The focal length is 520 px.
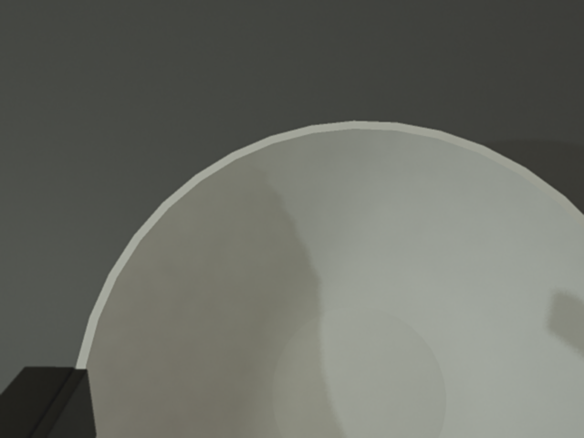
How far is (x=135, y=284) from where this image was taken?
0.175 metres

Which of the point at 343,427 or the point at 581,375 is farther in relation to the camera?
the point at 343,427

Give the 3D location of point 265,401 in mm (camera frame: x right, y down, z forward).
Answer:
(-10, 71, 202)

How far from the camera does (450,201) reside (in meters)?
0.189

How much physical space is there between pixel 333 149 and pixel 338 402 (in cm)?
9.6

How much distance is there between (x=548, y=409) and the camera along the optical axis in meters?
0.172

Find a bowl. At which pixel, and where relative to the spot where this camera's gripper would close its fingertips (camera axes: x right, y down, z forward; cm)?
(347, 297), offset (0.3, 0.1, 12.8)

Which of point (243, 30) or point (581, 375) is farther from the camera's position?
point (243, 30)

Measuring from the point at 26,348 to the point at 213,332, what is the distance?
0.295 ft

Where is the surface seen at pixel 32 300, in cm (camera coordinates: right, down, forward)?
(-11.8, 3.7, 23.7)

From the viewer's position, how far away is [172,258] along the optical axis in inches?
7.31

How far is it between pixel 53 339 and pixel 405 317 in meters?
0.151

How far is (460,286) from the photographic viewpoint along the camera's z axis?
20.0cm

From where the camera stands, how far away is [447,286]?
0.203m

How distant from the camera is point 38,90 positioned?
28.5 centimetres

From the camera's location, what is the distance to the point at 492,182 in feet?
0.566

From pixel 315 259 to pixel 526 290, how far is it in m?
0.079

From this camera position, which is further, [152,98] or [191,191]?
[152,98]
